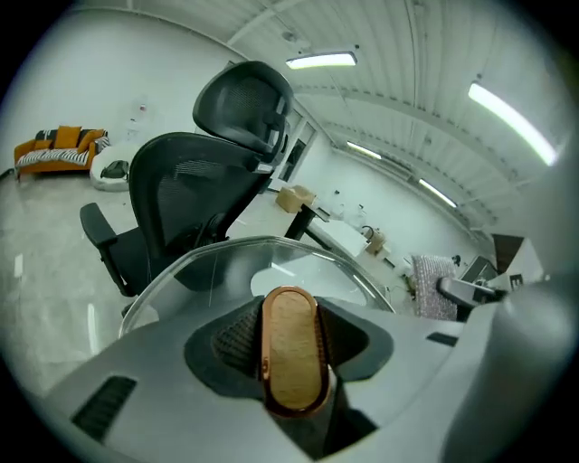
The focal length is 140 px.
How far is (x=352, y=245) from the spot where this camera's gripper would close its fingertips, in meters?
1.722

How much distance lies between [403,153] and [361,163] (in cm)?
168.8

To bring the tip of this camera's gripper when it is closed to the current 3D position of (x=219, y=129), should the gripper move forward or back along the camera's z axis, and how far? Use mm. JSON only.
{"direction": "forward", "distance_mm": 72}

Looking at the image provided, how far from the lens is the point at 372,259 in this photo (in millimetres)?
3593

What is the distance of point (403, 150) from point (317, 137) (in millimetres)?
2724

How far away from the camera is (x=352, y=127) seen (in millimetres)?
3149

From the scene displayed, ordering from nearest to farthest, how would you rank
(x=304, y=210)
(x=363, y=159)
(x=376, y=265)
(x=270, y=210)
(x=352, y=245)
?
(x=304, y=210) < (x=352, y=245) < (x=270, y=210) < (x=376, y=265) < (x=363, y=159)

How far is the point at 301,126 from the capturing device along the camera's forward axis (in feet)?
11.699

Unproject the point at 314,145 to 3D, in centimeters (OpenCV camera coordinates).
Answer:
(86.0, -295.9, 426.4)

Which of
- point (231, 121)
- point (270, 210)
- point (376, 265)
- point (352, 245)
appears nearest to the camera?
point (231, 121)

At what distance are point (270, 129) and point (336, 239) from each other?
1456mm

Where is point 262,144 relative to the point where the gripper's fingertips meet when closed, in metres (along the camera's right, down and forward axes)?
(-0.069, -0.249, 0.167)

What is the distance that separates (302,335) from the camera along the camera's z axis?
7.5 cm

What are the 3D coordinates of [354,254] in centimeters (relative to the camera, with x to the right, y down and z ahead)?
(70.7, 27.1, 140.1)

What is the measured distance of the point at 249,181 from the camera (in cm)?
50.1

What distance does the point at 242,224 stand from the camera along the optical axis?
1.912 metres

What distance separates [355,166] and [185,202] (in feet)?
17.348

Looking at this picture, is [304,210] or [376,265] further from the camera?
[376,265]

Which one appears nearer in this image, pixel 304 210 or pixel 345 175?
pixel 304 210

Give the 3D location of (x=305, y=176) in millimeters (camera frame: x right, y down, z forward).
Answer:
(591, -2011, 4931)

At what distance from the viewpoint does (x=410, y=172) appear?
3.023 m

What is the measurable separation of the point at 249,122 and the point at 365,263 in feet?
12.208

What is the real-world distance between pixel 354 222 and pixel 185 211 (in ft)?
16.212

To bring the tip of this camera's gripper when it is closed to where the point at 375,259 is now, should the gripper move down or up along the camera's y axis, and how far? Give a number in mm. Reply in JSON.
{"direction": "down", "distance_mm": 868}

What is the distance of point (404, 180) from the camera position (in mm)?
3326

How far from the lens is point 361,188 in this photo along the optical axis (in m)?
4.288

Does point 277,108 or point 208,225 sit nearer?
point 277,108
